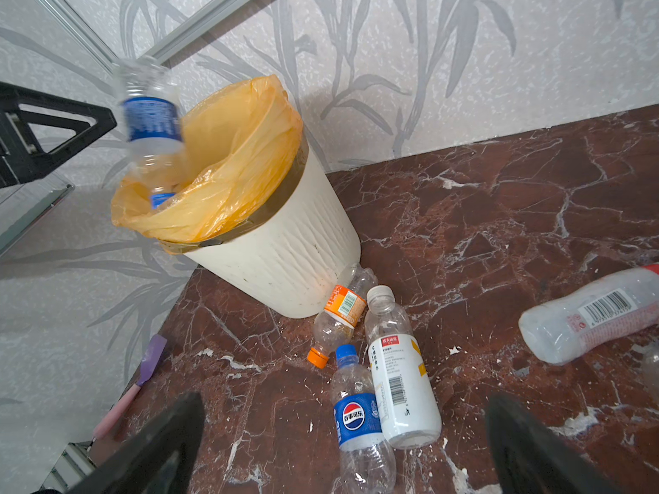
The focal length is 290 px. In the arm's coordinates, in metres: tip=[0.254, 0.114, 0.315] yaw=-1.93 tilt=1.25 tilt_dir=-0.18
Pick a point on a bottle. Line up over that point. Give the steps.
Bottle: pixel (632, 298)
Going straight down, the gripper lands at: (478, 485)
Error right in the image ≈ 0.187 m
Error up in the image ≈ 0.126 m
Image right, in the arm's axes = (cos(yaw), sin(yaw)) = (cos(-1.93), sin(-1.93)) = (-0.352, -0.936)
Image up, in the arm's axes = (-sin(yaw), cos(yaw)) = (0.936, -0.352)
Move = error right × image right + error up × image up = 0.187 × (-0.352, -0.936) + 0.126 × (0.936, -0.352) = (0.052, -0.219) m
Target = tip + move = (0.254, 0.114) + (0.052, -0.219) = (0.306, -0.105) m
Distance to move = √(0.052² + (-0.219)²) = 0.225 m
Already lined up (within 0.02 m)? 0.225 ≥ 0.02, so no
